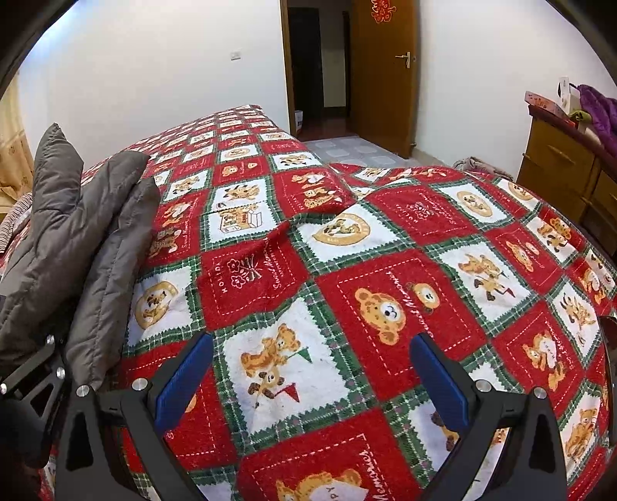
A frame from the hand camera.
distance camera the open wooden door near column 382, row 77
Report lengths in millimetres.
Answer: about 1635 millimetres
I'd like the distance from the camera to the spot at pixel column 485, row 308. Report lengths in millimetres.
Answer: about 144 millimetres
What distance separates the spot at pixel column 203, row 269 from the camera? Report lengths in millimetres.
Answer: about 208 millimetres
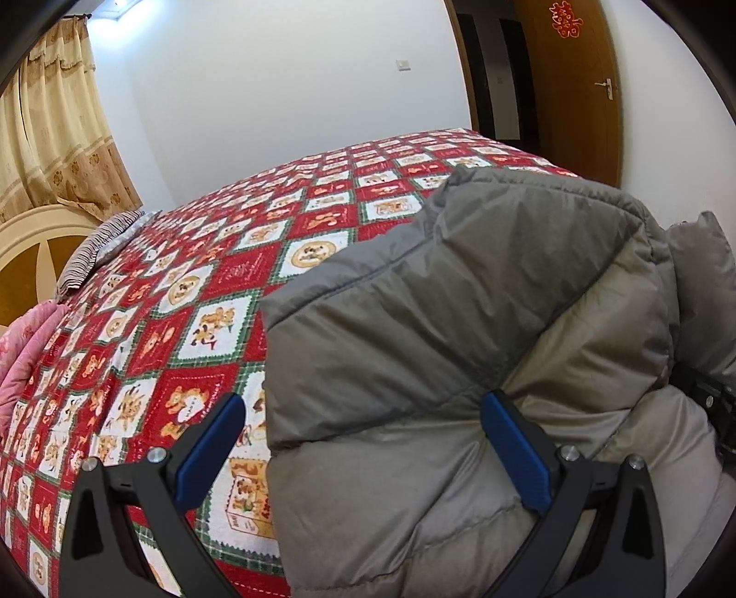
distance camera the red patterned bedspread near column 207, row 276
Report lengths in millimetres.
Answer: about 343 millimetres
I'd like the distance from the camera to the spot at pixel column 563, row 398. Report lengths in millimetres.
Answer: about 91 millimetres
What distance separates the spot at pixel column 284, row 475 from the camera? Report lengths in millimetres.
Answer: about 99 millimetres
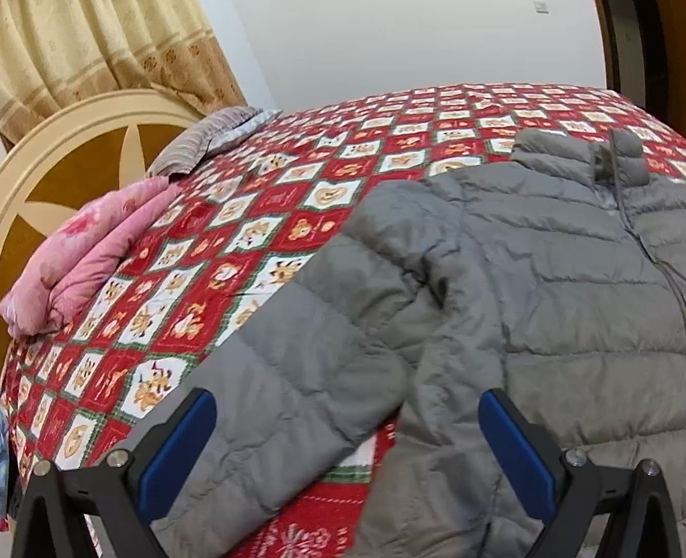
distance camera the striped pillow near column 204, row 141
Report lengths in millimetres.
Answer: about 1101 millimetres
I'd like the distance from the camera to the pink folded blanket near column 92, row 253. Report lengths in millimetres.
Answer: about 526 millimetres
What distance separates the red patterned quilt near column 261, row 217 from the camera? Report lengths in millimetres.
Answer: about 481 millimetres
